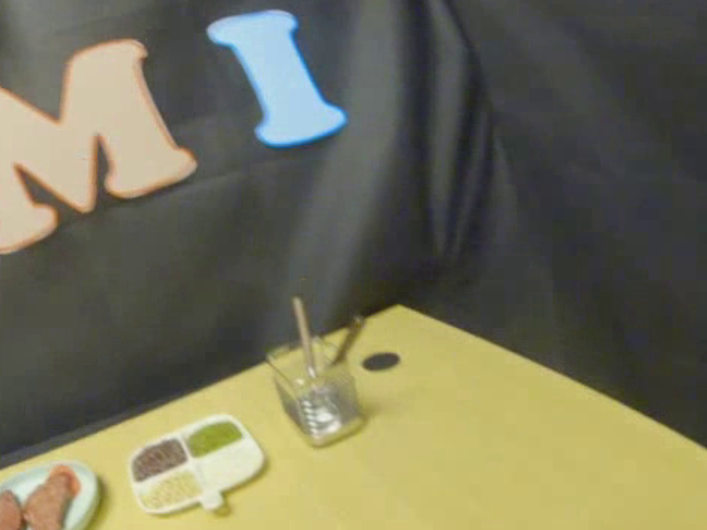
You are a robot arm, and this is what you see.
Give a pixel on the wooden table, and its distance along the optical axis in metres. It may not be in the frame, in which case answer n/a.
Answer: (x=523, y=484), 0.400 m
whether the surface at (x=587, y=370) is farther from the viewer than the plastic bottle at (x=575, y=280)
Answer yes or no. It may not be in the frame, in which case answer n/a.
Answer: n/a
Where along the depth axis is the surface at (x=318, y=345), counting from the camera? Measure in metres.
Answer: 0.625
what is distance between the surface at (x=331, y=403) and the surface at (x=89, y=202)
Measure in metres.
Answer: 0.521
